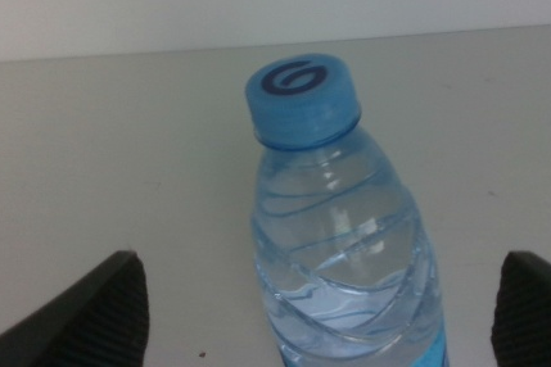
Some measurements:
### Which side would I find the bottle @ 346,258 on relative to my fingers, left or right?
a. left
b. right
b. right

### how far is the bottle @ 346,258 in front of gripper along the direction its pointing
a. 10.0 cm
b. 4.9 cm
b. 4.9 cm

